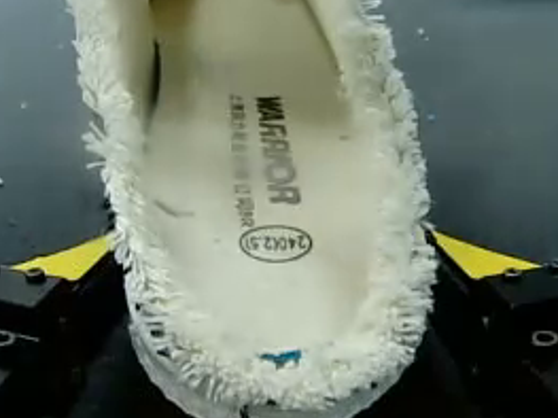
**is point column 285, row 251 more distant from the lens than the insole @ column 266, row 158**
No

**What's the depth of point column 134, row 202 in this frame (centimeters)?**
Depth: 8.9cm.

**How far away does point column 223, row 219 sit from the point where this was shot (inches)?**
4.5in.

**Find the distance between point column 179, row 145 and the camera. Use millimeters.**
Roughly 133mm.

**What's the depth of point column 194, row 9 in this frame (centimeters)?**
I'd estimate 15.6cm.

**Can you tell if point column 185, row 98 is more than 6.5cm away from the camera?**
Yes

